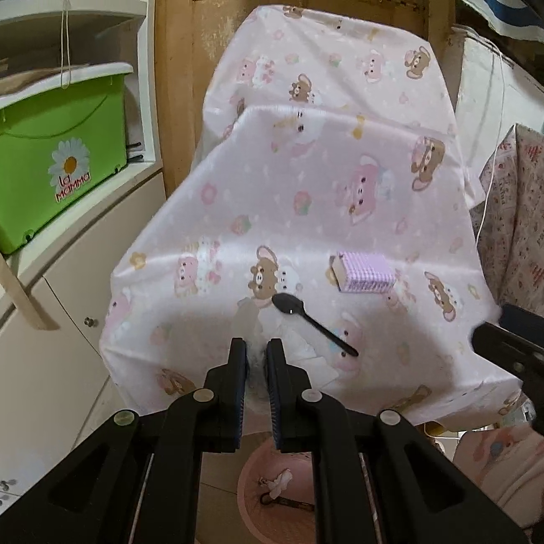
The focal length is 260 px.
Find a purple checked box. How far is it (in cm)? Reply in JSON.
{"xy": [365, 274], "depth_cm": 29.1}
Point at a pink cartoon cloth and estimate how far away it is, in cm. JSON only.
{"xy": [296, 201], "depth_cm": 30.2}
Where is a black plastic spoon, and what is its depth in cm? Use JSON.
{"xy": [313, 324], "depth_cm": 26.9}
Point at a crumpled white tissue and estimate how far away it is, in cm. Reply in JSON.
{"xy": [257, 364], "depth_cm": 11.3}
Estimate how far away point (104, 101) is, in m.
0.374
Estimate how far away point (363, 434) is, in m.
0.061
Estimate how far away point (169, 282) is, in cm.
30.6
